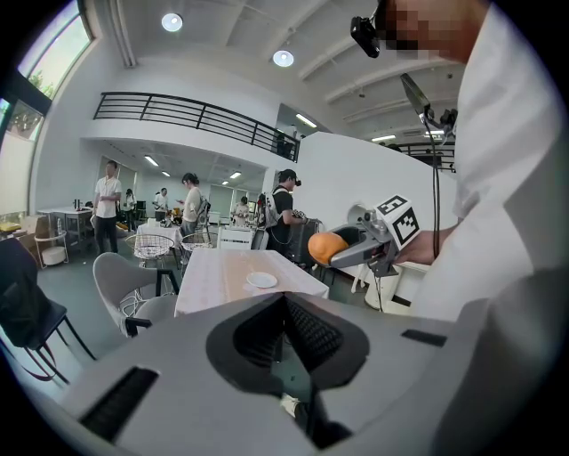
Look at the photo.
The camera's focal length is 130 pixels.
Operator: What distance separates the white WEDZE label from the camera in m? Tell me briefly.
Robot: I can't spot any white WEDZE label.
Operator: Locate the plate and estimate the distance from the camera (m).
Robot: 262,280, 0.65 m
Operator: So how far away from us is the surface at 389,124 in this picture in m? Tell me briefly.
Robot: Looks like 4.28 m.
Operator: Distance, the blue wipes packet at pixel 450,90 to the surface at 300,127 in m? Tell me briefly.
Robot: I don't see a blue wipes packet.
